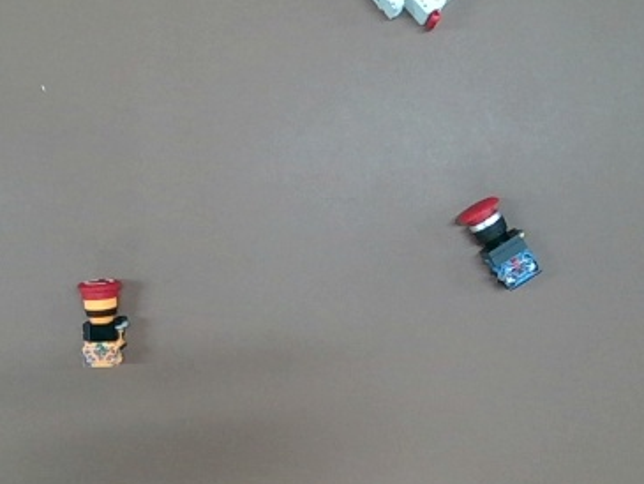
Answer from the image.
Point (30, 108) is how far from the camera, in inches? 24.4 inches
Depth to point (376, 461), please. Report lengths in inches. 24.8 inches
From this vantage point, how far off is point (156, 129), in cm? 62.1 centimetres
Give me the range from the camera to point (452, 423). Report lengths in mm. 630 millimetres
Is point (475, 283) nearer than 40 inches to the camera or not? Yes
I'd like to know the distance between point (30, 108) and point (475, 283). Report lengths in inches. 17.2 inches
